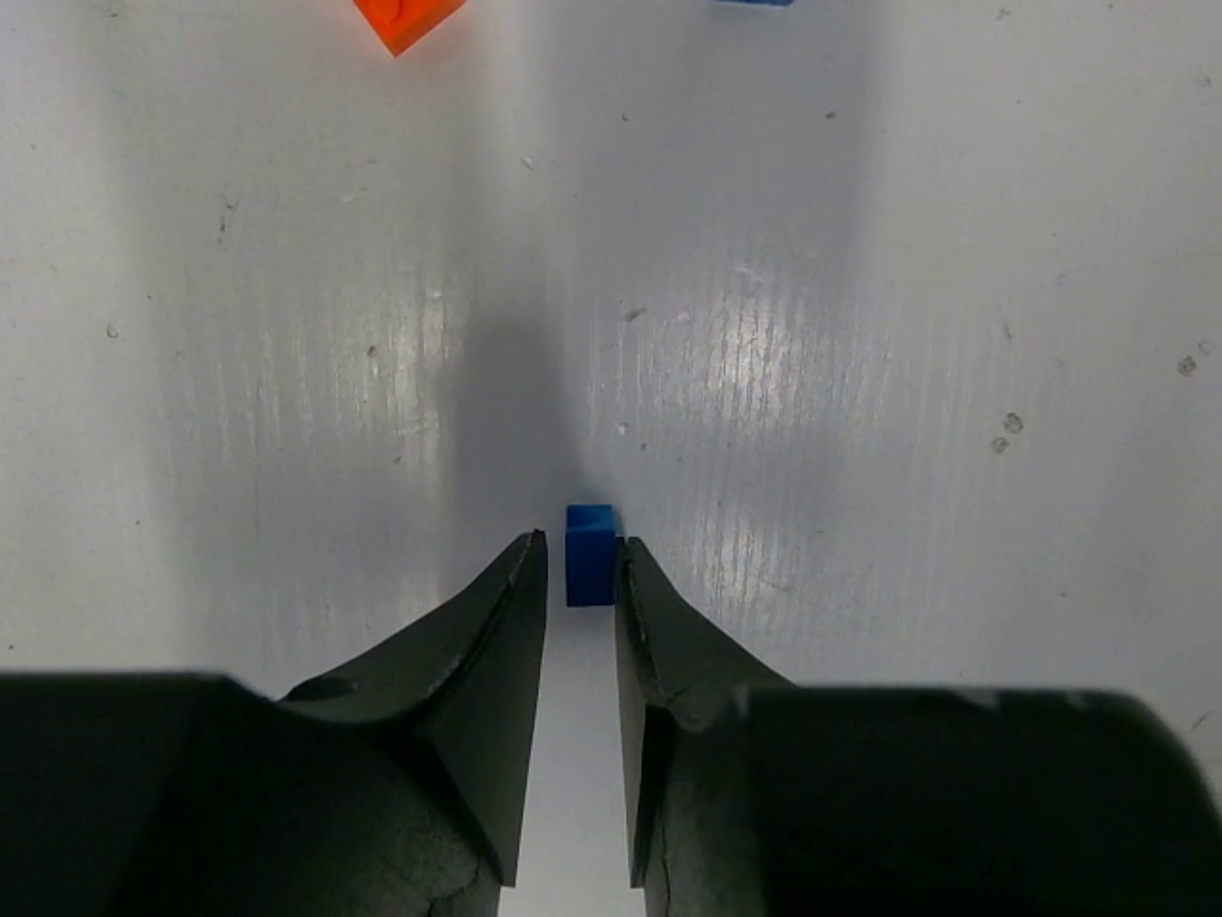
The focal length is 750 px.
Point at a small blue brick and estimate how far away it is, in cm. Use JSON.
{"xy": [587, 524], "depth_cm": 15.0}
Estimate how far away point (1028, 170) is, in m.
0.14
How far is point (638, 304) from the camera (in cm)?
14.4
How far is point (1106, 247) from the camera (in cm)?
14.8
